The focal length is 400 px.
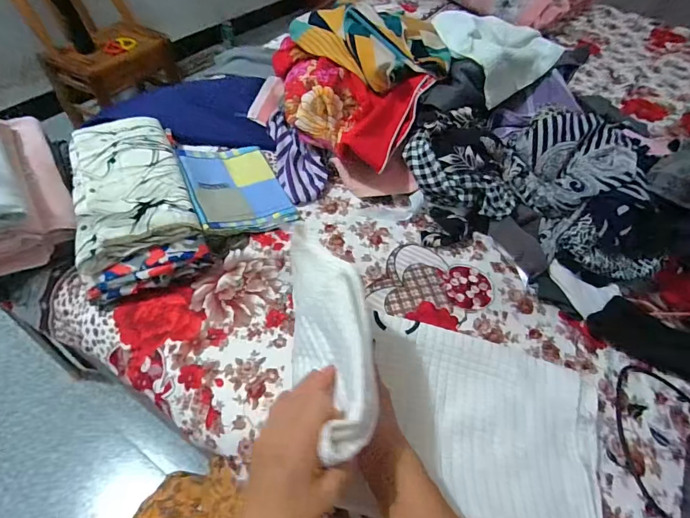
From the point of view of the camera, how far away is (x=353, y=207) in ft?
2.206

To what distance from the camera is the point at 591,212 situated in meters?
0.562

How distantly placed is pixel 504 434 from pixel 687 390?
26.9 cm

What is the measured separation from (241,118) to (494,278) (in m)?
0.558

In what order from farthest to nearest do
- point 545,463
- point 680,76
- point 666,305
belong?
1. point 680,76
2. point 666,305
3. point 545,463

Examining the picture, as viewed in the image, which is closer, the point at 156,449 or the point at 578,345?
the point at 578,345

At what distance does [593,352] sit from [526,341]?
0.093m

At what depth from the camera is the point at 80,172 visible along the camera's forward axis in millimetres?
581

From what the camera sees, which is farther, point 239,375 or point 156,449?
point 156,449

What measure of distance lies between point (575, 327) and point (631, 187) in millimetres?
209

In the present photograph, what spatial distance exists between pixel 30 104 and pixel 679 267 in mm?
1940

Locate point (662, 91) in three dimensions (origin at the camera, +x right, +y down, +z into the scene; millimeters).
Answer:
(786, -417, 973)

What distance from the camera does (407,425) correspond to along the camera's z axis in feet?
1.522

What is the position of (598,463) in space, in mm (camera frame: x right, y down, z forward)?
(285, 229, 450)

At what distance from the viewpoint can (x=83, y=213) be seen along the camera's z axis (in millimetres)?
529

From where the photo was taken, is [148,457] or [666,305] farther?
[148,457]

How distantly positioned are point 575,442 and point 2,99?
1867mm

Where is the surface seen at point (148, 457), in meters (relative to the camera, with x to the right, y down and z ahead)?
(-0.407, 0.411, 0.831)

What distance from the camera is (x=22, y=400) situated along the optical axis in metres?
0.879

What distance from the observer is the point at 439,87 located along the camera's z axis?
0.638 meters

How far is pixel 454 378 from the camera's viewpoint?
1.641 feet

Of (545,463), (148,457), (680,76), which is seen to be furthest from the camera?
(680,76)

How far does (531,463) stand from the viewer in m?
0.438
